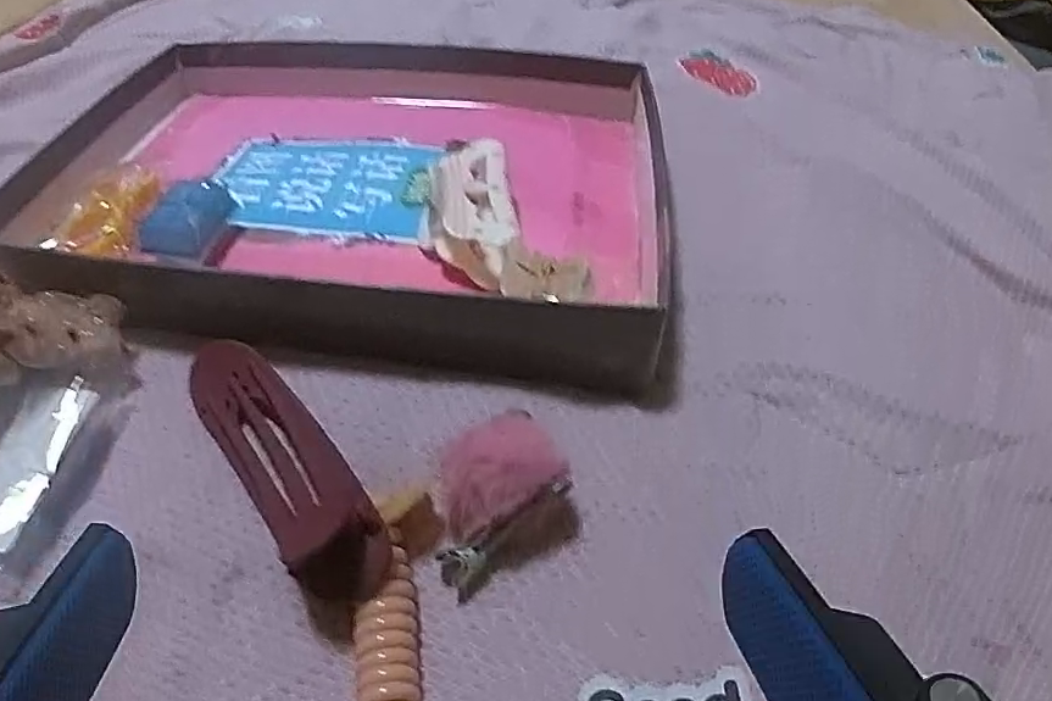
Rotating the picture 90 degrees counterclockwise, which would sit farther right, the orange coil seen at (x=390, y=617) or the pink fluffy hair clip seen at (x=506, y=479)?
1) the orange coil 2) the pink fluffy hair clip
1

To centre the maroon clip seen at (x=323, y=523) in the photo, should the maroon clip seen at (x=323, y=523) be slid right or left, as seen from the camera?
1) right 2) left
1

